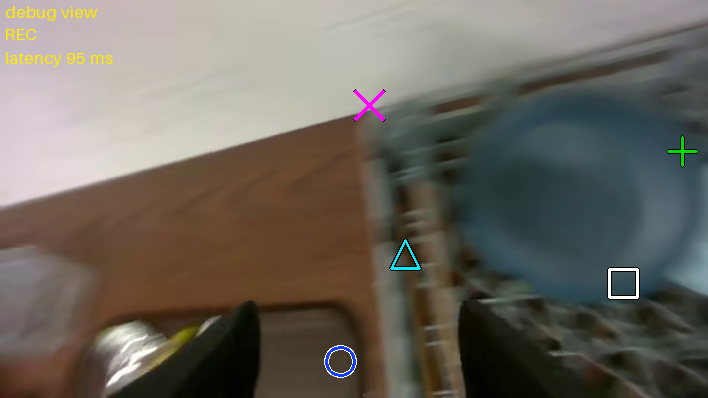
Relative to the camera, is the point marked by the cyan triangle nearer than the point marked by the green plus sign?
Nope

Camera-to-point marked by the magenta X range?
Roughly 529mm

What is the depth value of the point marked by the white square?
Roughly 281mm

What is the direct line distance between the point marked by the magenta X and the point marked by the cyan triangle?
Roughly 235mm

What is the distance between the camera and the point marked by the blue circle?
Roughly 403mm

